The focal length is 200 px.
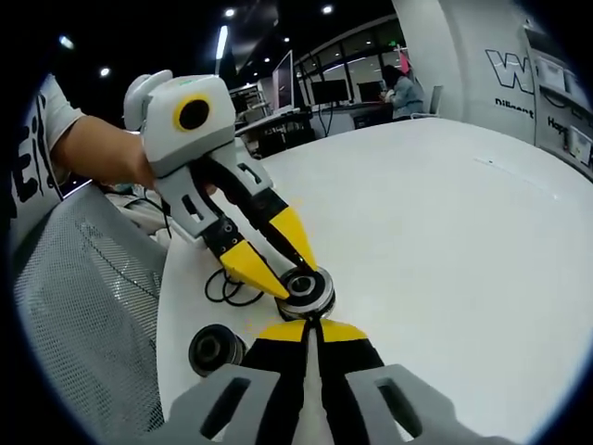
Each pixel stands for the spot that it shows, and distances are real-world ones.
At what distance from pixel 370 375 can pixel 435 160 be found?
0.371 m

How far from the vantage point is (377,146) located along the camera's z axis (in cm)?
41.9

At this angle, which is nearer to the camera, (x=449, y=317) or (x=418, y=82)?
(x=449, y=317)

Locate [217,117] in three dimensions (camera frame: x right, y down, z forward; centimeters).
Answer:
(-6.5, -8.2, 11.9)

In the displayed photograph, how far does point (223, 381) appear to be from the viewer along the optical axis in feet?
0.157

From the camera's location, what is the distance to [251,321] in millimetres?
133

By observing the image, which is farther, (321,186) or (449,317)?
(321,186)

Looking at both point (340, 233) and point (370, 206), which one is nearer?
point (340, 233)

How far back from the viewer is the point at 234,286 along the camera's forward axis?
0.167 metres

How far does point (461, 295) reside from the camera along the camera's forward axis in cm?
10.1

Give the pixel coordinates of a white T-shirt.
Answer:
(33,140)

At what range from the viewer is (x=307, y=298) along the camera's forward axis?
4.65 inches

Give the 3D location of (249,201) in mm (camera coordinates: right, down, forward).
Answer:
(-40, -18, 137)

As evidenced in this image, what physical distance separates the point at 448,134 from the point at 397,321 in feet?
2.057

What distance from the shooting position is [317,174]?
33.9cm

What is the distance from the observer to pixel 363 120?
1.796m

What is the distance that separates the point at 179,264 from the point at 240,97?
3.478 metres

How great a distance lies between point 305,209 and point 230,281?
127 millimetres
